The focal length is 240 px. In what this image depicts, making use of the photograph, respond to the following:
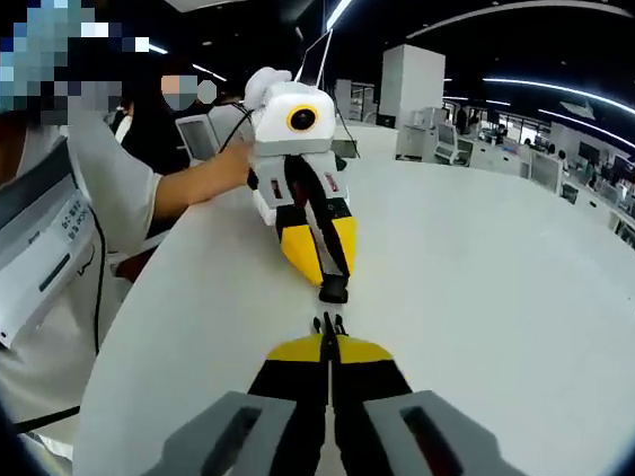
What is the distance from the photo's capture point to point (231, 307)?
170 mm

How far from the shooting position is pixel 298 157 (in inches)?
9.09

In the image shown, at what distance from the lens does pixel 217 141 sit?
1.122 metres

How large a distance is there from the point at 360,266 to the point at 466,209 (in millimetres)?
288

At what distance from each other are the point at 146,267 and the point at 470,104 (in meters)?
6.534

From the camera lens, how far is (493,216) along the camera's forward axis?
13.96 inches

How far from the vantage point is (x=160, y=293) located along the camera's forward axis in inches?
6.78

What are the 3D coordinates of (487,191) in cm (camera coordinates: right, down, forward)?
(44.5, -12.3, 50.0)

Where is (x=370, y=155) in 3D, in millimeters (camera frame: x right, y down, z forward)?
(483, -767, 2069)

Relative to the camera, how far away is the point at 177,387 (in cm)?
10.5

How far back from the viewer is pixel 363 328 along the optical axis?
0.158 meters

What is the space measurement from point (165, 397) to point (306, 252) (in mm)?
148

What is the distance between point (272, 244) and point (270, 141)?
0.107 m

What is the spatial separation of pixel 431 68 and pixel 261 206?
5426 millimetres

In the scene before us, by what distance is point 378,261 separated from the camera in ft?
0.761

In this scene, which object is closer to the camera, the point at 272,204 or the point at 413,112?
the point at 272,204

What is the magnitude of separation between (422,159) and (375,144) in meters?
2.209

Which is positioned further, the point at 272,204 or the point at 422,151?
the point at 422,151

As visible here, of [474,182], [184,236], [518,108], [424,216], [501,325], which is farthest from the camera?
[518,108]

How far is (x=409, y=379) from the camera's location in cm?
12.0

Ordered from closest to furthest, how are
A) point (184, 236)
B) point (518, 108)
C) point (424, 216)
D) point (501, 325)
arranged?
point (501, 325) → point (184, 236) → point (424, 216) → point (518, 108)

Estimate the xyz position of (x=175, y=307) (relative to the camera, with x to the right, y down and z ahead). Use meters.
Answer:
(-0.115, 0.056, 0.162)

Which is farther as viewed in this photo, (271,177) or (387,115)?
(387,115)
